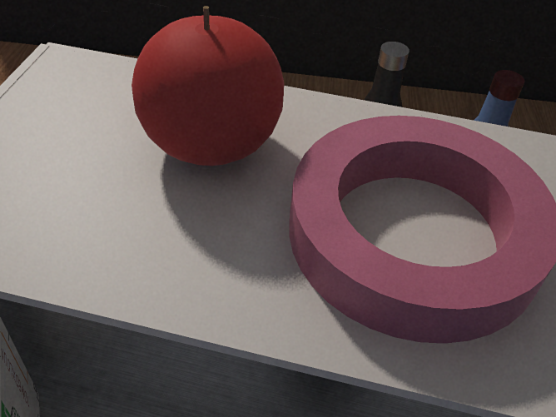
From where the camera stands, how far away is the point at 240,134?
0.889 feet

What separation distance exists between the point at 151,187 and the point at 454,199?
0.486 ft

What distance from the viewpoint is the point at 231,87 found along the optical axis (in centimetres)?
26.0

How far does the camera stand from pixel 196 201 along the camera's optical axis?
0.29 meters

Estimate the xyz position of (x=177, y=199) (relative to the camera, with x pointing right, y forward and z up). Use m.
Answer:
(-0.048, 0.288, 0.004)

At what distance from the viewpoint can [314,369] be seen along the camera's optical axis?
231 millimetres

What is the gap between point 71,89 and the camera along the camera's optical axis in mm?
344

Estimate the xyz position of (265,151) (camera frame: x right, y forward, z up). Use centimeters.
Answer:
(-0.7, 31.6, 3.0)

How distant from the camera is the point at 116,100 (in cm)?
33.9

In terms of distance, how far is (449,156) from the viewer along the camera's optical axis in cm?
29.0

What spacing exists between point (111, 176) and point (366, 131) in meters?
0.13

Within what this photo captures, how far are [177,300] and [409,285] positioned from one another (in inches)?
3.67

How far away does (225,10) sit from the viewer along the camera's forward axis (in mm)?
957

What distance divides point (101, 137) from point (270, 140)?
0.291ft

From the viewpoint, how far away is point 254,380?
29.0 cm

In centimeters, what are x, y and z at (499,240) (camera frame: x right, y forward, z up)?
(10.0, 27.4, -1.5)
